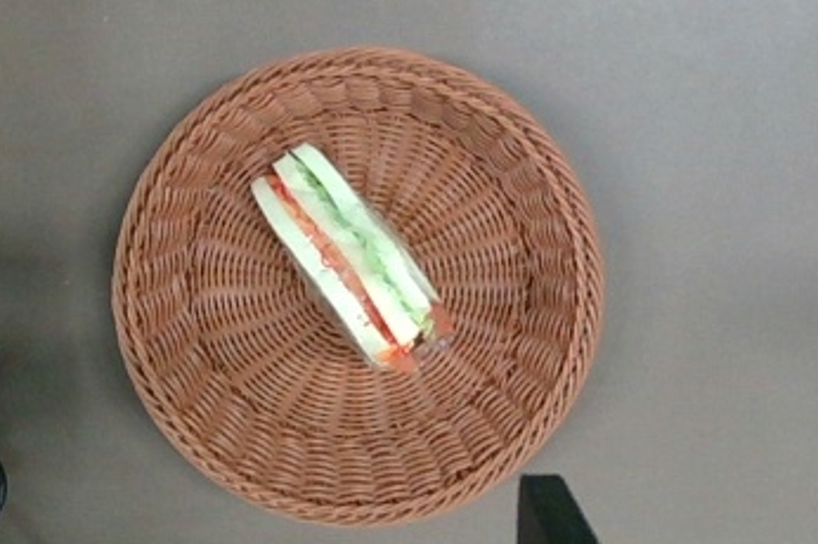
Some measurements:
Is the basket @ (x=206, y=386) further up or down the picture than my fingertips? up
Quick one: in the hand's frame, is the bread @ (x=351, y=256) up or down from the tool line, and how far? 1.7 inches down
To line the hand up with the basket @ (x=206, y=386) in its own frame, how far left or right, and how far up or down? 3.7 inches to the left and 5.7 inches down
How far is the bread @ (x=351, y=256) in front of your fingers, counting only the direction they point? 13.4 inches
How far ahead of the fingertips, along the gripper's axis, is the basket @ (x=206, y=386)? 15.9 inches
